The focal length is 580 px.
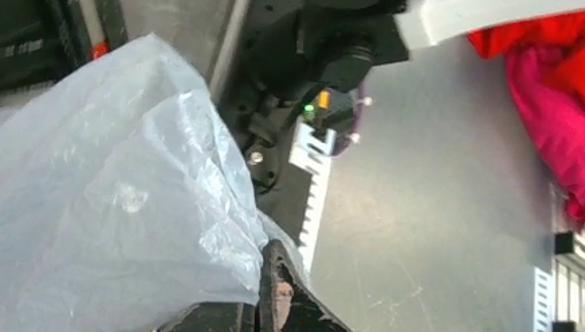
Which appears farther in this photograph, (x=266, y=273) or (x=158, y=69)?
(x=158, y=69)

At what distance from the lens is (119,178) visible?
0.128 metres

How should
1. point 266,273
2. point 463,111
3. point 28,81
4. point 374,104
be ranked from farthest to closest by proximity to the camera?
point 463,111 > point 374,104 > point 28,81 > point 266,273

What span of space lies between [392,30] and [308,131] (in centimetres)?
16.1

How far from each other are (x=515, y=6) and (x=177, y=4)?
0.240 metres

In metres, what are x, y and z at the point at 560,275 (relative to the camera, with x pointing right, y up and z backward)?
(0.331, -0.137, -0.733)

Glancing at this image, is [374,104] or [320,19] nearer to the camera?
[320,19]

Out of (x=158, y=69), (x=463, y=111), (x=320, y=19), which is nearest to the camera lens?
(x=158, y=69)

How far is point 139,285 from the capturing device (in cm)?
11.7

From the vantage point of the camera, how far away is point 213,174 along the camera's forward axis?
5.12 inches

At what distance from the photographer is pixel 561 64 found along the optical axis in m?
0.717

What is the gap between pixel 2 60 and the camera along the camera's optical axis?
255mm

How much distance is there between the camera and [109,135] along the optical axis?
0.135 meters

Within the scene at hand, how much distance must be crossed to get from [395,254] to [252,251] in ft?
1.426

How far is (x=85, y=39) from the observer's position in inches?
10.01

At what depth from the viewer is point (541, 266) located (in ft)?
2.322

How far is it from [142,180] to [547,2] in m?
0.291

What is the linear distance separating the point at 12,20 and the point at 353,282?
1.136 ft

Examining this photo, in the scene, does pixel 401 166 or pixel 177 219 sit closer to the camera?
pixel 177 219

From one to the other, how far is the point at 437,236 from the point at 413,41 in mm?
273

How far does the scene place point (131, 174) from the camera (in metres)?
0.128

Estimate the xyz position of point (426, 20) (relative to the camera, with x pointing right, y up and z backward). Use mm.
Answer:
(80, 87, -356)

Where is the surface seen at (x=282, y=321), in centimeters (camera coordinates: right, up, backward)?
(-0.2, -2.4, -9.0)
